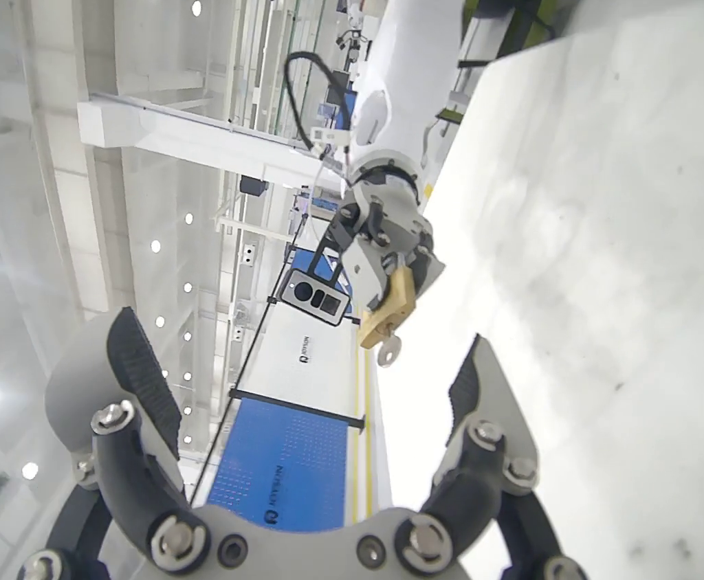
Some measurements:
- How far apart are the padlock at 390,304 and the spot at 247,441 in real space, point to point? Use cm. Round it.
- 246cm.
- The spot at 85,569 is how far from the camera? Use cm. Round it.
- 5cm.
- What is the depth value of the padlock at 390,304? Use cm. Round it.
- 19cm.
- How much further away from here is the spot at 210,475 than the spot at 399,441? Use cm. Round it.
- 149cm.
- From this vantage point, how far off is the spot at 614,488? Use cm. Round it.
- 19cm.
- How much farther from the viewer is the spot at 478,43 than the spot at 118,418? Use cm. Round it.
- 241cm.
